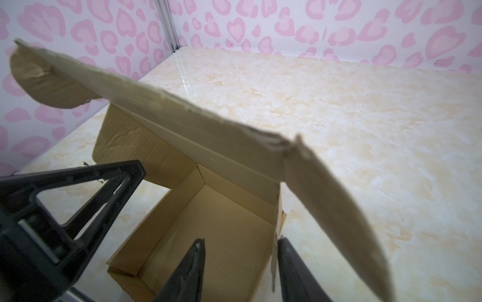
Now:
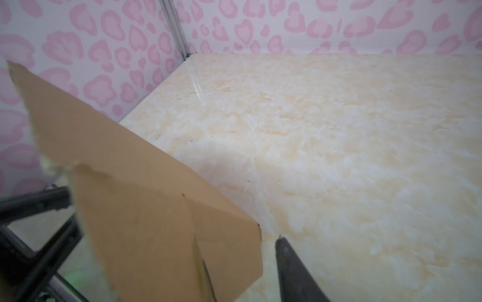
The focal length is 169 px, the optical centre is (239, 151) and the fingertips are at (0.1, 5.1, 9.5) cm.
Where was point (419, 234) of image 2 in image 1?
[388, 214]
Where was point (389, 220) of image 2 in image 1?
[365, 203]
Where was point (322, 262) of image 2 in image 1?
[308, 239]
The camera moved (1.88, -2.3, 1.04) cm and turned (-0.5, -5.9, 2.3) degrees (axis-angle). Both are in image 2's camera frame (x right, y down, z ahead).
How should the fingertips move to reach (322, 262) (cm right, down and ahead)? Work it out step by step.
Match in image 1: (308, 239)
Lens distortion: small, but non-square pixels can throw off triangulation
Estimated depth ~ 21.8 cm
Right of the camera ~ 10.9 cm
Down from the camera ~ 13.3 cm
Offset = (right, down, depth) - fingertips = (10.9, 13.3, 21.8) - (0.1, 5.1, 9.5) = (10.8, 8.2, 12.3) cm
Between the fingers? no
